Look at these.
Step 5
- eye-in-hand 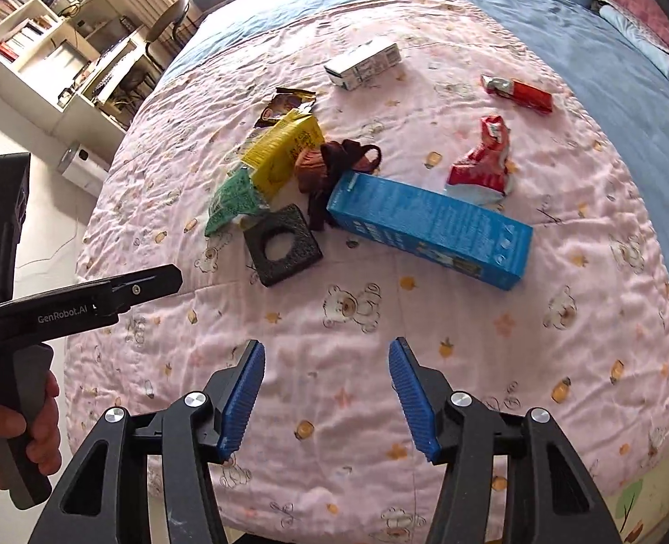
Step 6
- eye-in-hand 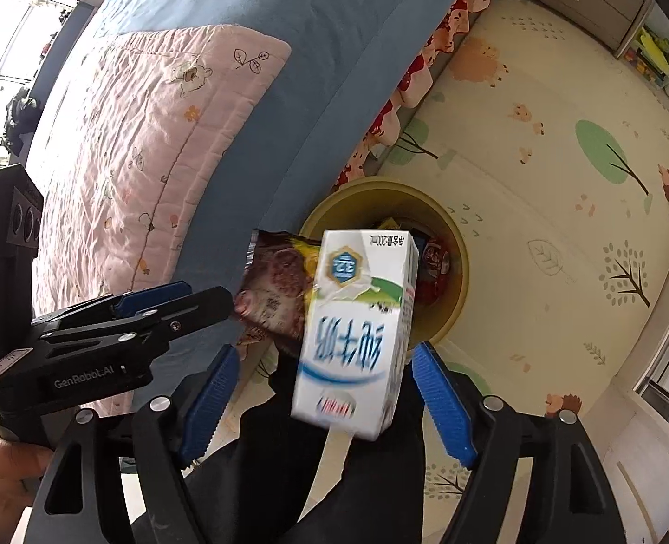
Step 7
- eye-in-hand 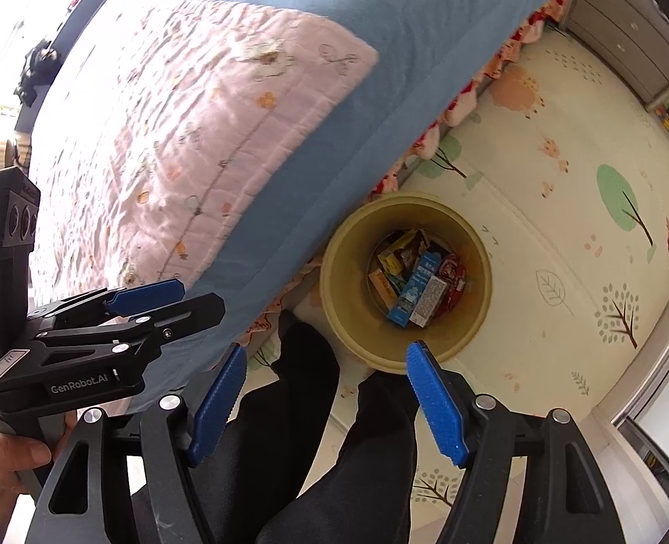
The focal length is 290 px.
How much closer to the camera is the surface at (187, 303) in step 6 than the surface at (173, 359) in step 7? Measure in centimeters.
33.1 cm
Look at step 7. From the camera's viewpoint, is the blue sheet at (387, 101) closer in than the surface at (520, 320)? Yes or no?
yes
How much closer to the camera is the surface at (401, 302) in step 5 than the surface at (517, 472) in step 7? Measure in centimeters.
33.0 cm
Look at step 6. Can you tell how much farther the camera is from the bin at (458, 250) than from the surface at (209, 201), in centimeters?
8.8 cm
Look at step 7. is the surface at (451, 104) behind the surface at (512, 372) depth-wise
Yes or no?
no
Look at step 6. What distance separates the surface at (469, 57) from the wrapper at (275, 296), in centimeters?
81.1 cm
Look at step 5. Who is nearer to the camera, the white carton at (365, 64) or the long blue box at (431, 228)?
the long blue box
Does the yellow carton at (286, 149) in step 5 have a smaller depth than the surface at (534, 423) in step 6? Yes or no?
no
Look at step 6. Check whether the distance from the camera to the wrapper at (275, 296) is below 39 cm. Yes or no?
yes
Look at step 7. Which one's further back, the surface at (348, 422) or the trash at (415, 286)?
the surface at (348, 422)
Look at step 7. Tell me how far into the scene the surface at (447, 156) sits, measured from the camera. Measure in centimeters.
64.7 cm
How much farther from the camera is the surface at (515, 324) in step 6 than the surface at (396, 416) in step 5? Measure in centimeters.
35.6 cm
